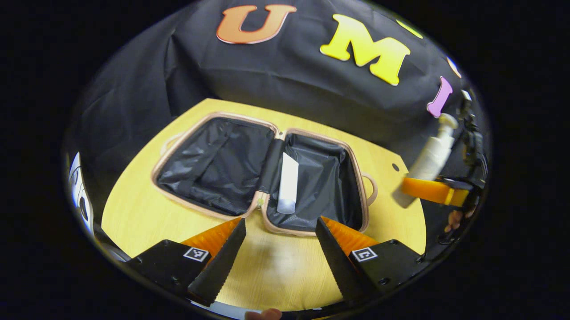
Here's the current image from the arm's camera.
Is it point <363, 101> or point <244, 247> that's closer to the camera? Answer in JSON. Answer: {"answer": "point <244, 247>"}
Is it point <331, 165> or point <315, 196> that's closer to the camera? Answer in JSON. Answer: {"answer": "point <315, 196>"}
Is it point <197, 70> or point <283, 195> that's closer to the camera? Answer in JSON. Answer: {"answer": "point <283, 195>"}
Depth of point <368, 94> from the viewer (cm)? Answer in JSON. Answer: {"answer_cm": 42.7}
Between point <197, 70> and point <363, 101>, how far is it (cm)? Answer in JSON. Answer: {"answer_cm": 72.9}
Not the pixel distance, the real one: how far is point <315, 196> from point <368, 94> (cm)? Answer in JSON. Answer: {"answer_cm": 48.8}
